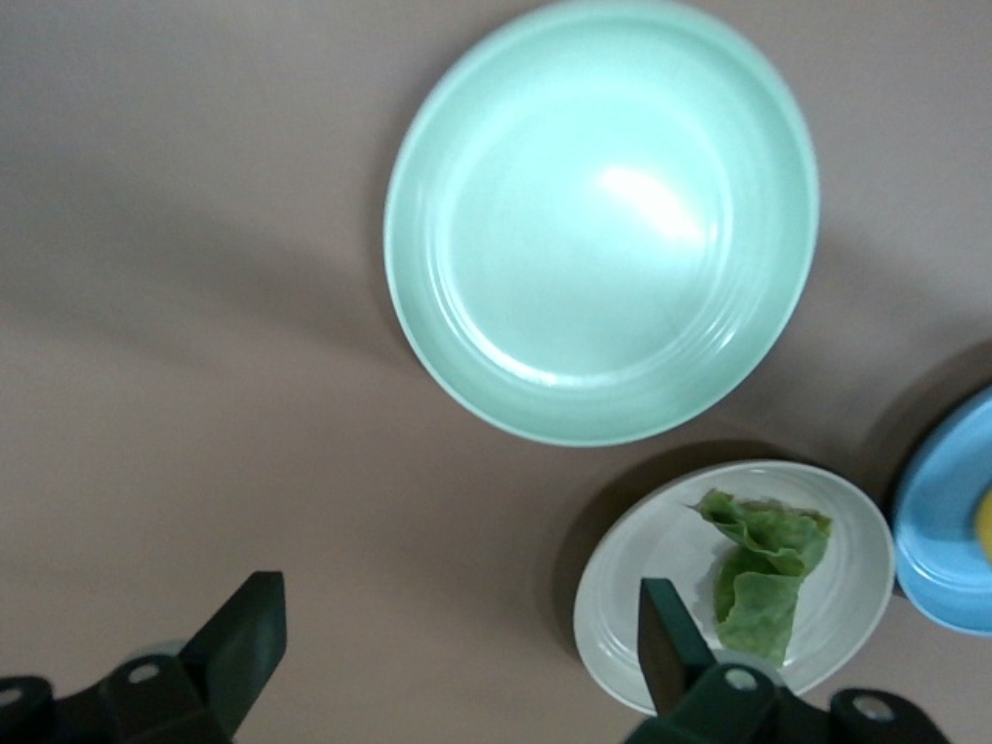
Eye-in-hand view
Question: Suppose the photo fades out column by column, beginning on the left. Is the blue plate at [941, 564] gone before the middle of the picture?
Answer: no

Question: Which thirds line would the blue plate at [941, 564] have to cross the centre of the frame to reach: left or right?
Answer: left

